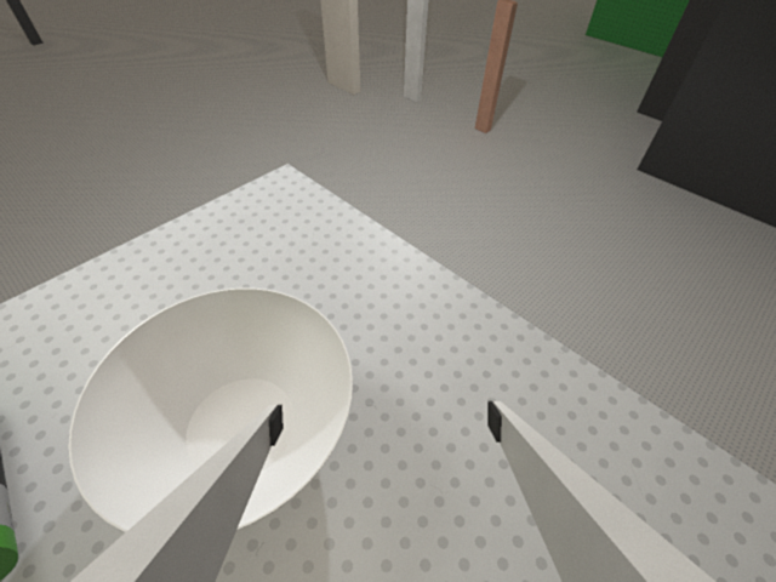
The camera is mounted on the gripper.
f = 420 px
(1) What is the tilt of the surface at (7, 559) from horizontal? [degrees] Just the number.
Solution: 90
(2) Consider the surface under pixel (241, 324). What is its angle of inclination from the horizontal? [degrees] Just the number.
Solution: 52
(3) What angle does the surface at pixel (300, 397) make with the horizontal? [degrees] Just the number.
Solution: 41
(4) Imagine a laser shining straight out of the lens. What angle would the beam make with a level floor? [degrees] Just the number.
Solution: 49
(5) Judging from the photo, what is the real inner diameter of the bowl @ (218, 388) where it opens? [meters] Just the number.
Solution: 0.177
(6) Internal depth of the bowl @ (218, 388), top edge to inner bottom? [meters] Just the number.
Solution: 0.061
